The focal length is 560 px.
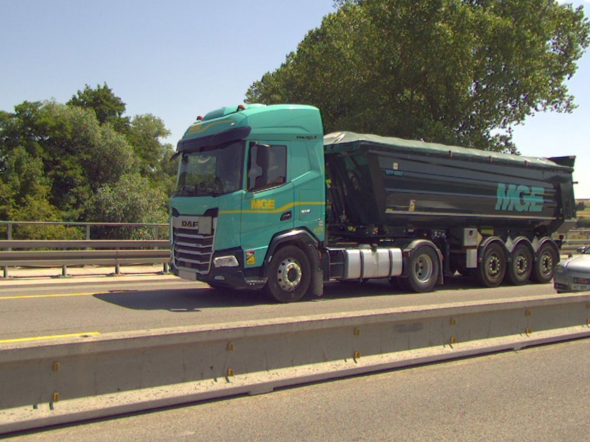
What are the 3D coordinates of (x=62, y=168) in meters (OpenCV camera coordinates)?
(-21.38, -4.73, 48.92)

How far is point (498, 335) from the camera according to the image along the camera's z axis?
728cm

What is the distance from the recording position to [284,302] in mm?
9929

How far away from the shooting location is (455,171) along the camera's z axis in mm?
13971

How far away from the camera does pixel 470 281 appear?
1483 centimetres

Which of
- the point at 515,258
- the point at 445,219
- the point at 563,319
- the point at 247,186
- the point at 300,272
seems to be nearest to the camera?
the point at 563,319

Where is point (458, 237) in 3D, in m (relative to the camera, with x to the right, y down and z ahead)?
(3.88, 0.40, 14.43)

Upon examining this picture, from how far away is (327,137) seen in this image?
36.5 ft

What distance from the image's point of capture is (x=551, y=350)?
23.4ft

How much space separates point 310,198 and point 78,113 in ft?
146

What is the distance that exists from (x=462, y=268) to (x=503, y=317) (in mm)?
10994

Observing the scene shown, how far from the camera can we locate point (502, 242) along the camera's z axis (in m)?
15.3

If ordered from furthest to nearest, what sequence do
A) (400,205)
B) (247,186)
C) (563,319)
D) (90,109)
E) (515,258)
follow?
1. (90,109)
2. (515,258)
3. (400,205)
4. (247,186)
5. (563,319)

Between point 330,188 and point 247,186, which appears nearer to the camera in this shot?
point 247,186

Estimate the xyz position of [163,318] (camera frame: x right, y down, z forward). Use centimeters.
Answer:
(-190, 137, 789)

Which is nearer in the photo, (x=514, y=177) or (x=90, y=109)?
(x=514, y=177)

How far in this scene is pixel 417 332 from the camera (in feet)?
20.9

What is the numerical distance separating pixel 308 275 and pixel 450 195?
183 inches

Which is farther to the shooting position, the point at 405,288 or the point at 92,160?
the point at 92,160

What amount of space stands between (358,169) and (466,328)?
6.27 meters

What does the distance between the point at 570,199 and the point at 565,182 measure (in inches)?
19.5

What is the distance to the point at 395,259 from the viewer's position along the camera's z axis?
12.5 meters

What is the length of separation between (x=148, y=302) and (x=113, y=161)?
46679mm
